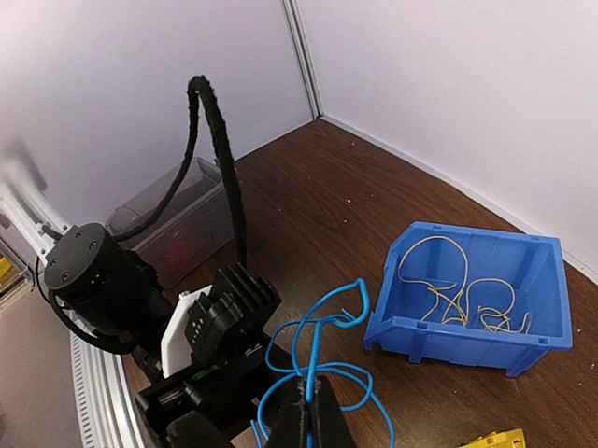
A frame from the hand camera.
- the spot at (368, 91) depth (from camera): 705 millimetres.
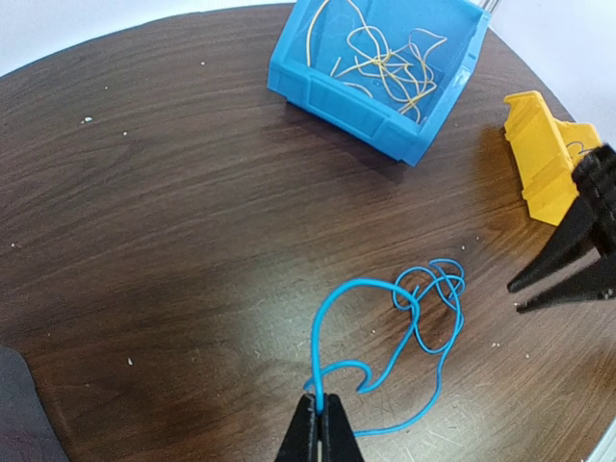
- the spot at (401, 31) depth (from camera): 361 millimetres.
